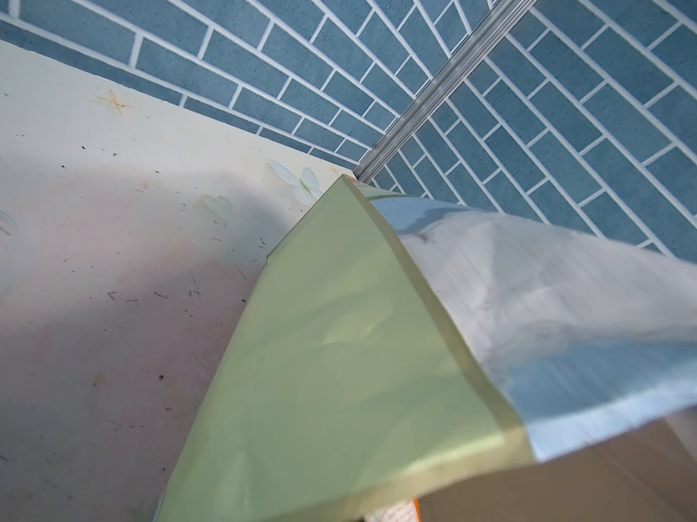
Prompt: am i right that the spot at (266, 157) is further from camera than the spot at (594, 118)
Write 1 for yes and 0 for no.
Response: 0

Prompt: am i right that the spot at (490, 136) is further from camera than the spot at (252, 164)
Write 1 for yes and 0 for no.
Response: 1

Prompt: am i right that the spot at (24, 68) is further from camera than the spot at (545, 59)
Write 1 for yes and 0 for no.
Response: 0

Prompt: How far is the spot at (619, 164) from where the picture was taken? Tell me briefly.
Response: Its depth is about 492 mm.

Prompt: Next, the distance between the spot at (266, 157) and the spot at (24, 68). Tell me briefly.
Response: Close to 248 mm.

